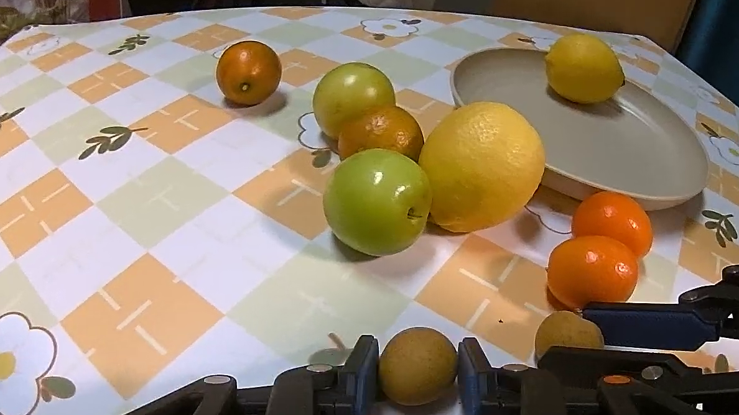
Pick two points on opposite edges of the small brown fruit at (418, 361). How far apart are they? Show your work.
Real span ≈ 2.7 cm
Edges: (418, 327), (418, 406)
Span in the image = 406 - 327 = 79 px
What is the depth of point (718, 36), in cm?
56.5
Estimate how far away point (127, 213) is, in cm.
20.3
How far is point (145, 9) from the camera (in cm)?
108.3
